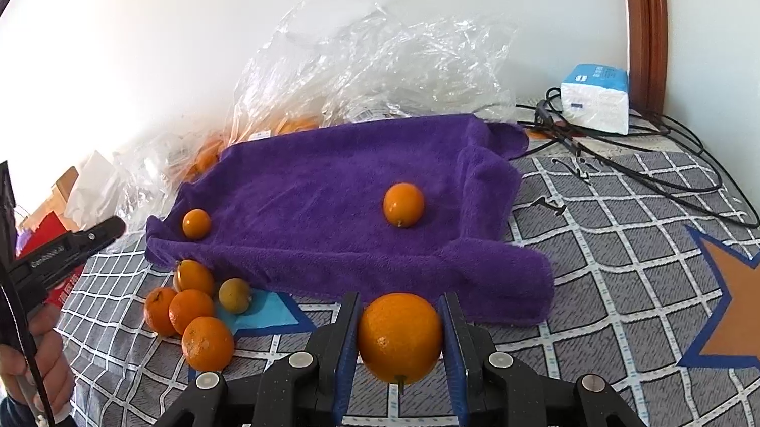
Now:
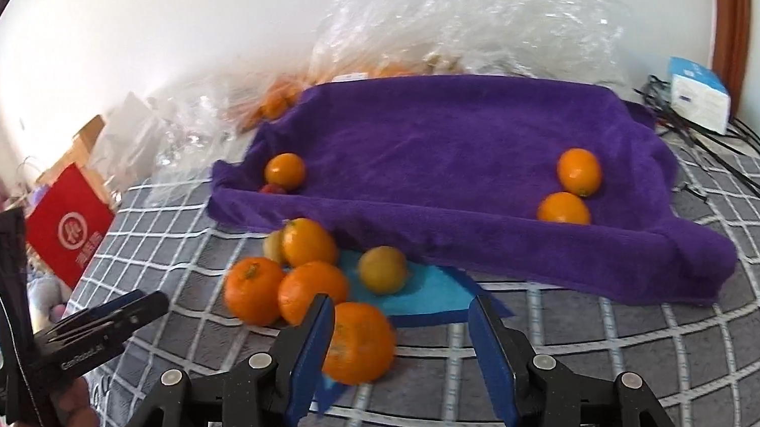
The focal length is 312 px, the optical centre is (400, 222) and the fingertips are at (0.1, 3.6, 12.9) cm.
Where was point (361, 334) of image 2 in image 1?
[203, 336]
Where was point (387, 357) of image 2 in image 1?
[225, 355]
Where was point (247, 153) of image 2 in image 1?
[171, 209]
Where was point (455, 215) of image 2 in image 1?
[276, 253]
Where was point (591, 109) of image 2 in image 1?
[453, 138]
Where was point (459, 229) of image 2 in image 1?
[275, 264]
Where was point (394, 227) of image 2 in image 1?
[241, 264]
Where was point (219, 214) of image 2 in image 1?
[153, 258]
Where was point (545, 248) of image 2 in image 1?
[339, 276]
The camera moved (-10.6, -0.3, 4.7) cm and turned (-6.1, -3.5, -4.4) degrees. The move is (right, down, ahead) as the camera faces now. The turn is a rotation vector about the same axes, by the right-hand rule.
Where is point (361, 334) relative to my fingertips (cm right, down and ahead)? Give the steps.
In image 1: (203, 336)
Lens distortion: too large to triangulate
Estimated depth ≈ 13.1 cm
Right of the camera ≈ -1.7 cm
Down from the camera ≈ 5.0 cm
From the fingertips = (right, down, depth) − fingertips = (-1.7, 5.0, 13.1) − (0.1, 3.6, 12.9) = (-1.8, 1.4, 0.2) cm
Between the fingers? maybe
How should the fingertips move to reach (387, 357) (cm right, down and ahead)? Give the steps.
In image 1: (225, 355)
Lens distortion: too large to triangulate
Estimated depth ≈ 13.4 cm
Right of the camera ≈ -0.6 cm
Down from the camera ≈ 6.2 cm
From the fingertips = (right, down, depth) − fingertips = (-0.6, 6.2, 13.4) − (0.1, 3.6, 12.9) = (-0.7, 2.6, 0.5) cm
Between the fingers? no
